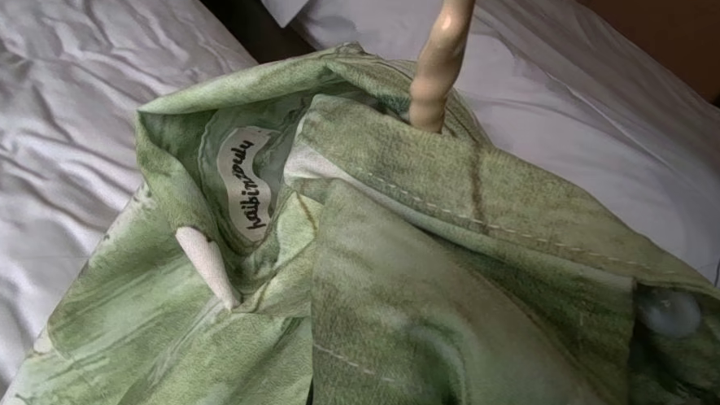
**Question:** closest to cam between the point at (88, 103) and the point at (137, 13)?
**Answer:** Of the point at (88, 103) and the point at (137, 13), the camera is closer to the point at (88, 103).

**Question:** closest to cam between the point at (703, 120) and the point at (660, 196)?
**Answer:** Of the point at (703, 120) and the point at (660, 196), the camera is closer to the point at (660, 196).

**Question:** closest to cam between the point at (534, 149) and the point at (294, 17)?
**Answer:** Of the point at (534, 149) and the point at (294, 17), the camera is closer to the point at (534, 149).

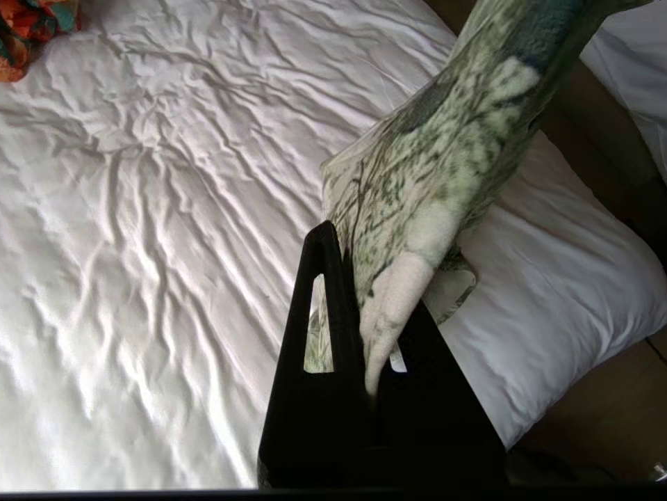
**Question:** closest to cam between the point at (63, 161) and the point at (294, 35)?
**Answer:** Of the point at (63, 161) and the point at (294, 35), the camera is closer to the point at (63, 161).

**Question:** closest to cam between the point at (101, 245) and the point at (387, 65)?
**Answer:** Of the point at (101, 245) and the point at (387, 65), the camera is closer to the point at (101, 245).

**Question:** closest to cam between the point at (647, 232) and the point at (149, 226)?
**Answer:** Of the point at (647, 232) and the point at (149, 226), the camera is closer to the point at (149, 226).

